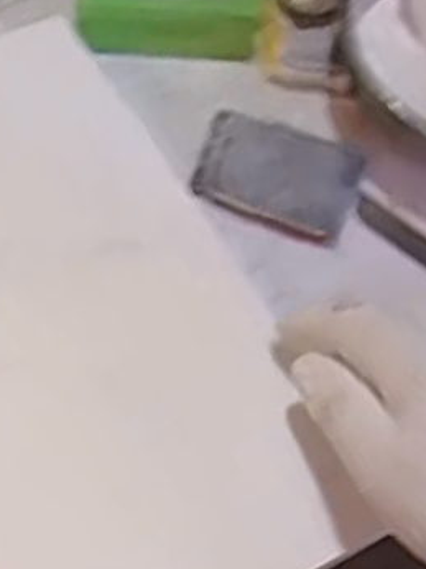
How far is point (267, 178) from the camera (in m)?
0.511
